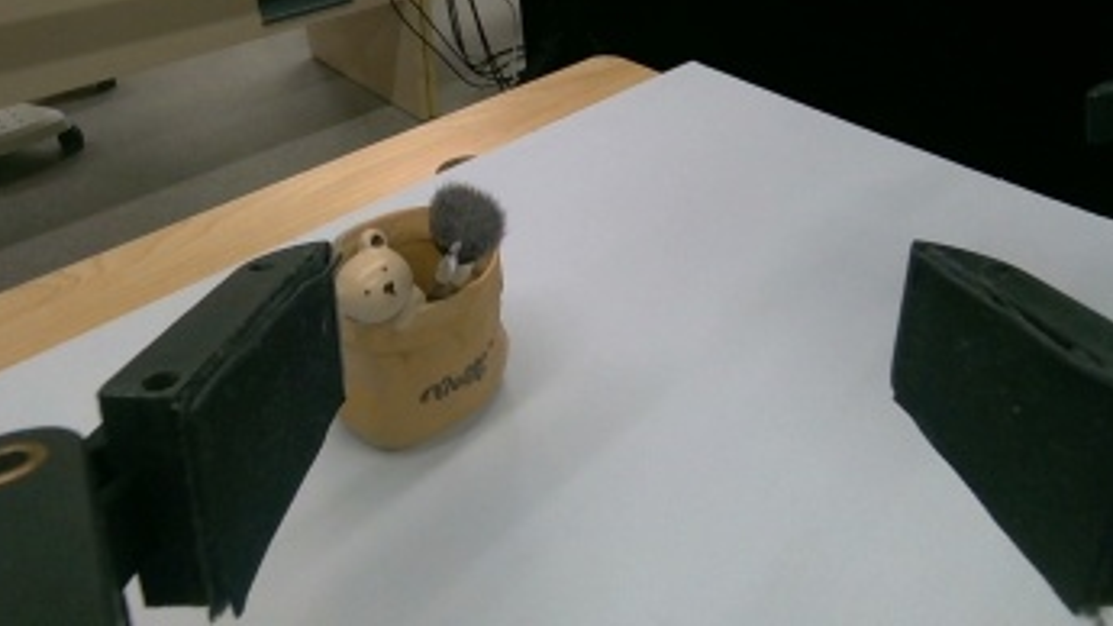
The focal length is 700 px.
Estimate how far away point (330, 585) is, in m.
0.259
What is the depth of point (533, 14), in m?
1.526
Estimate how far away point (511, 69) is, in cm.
204.9
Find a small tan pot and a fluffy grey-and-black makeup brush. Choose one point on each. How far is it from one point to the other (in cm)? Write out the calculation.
Small tan pot: at (427, 359), depth ≈ 27.9 cm
Fluffy grey-and-black makeup brush: at (466, 214), depth ≈ 21.9 cm
Offset in the image plane ≈ 6.0 cm
Depth offset = 27.9 - 21.9 = 6.0 cm
Distance = sqrt(offset in the image plane^2 + depth offset^2) = sqrt(6.0^2 + 6.0^2) = 8.5 cm
